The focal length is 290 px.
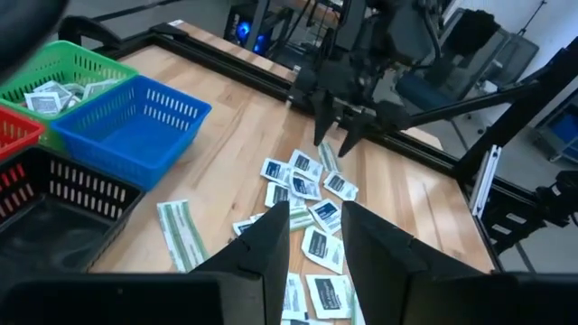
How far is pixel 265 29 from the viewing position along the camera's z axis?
86.76 inches

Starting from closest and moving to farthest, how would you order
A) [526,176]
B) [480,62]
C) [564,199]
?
[564,199] → [480,62] → [526,176]

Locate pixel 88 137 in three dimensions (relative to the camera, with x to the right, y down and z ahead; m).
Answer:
(-0.234, -0.032, 0.337)

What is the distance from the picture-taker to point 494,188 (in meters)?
0.64

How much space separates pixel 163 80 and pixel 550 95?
2.245ft

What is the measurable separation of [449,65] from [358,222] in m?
2.79

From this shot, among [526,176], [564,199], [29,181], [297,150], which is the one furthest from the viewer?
[526,176]

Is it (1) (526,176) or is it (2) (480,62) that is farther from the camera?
(1) (526,176)

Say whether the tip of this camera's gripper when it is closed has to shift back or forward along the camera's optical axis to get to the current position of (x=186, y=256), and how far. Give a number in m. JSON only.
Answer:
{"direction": "forward", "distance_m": 0.186}

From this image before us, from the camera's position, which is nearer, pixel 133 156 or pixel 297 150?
pixel 133 156

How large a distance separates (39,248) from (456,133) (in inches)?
149.65

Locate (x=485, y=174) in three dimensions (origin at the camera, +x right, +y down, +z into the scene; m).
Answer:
(0.389, 0.019, 0.580)

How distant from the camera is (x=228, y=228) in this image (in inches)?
13.35

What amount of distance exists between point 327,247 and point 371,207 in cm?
13.3

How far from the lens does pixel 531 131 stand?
384.4cm

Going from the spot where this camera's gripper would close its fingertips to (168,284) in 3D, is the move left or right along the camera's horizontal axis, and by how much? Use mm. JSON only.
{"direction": "left", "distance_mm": 25}

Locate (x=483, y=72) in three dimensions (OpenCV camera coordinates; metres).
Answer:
(1.544, -0.742, 2.320)

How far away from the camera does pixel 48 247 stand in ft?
0.83

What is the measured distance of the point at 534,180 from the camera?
295.8 cm

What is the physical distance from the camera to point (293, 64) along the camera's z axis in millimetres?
2526

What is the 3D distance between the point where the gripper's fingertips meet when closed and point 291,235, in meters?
0.27

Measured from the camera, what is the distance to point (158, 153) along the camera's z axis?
1.261 ft

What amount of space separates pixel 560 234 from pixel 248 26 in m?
3.02

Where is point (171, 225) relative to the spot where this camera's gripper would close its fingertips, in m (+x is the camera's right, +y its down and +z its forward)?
(-0.139, 0.046, 0.204)

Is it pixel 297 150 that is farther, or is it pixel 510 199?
pixel 510 199

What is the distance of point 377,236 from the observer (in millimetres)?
75

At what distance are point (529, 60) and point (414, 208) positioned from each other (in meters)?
3.94
